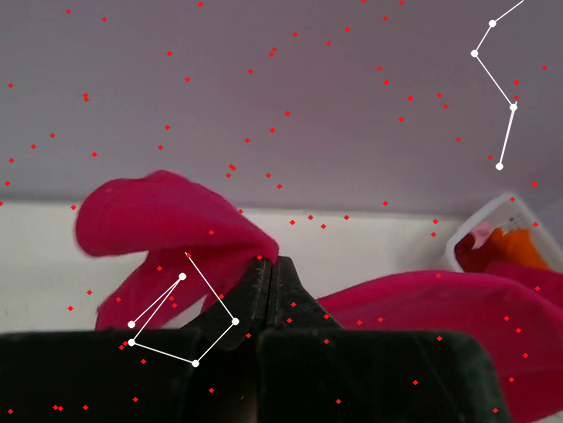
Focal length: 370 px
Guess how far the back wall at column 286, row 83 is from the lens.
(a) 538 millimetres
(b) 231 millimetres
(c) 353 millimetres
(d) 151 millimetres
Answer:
(c)
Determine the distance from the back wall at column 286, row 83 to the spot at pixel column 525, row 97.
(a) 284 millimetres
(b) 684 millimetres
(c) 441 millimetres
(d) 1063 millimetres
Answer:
(a)
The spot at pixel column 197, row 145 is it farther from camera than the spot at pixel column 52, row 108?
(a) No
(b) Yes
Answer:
(b)
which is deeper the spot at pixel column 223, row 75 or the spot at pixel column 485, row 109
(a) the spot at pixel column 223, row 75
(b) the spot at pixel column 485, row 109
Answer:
(b)
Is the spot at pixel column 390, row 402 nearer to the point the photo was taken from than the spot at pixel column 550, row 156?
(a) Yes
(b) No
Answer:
(a)
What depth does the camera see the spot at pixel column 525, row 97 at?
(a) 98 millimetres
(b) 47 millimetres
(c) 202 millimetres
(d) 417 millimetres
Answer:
(d)
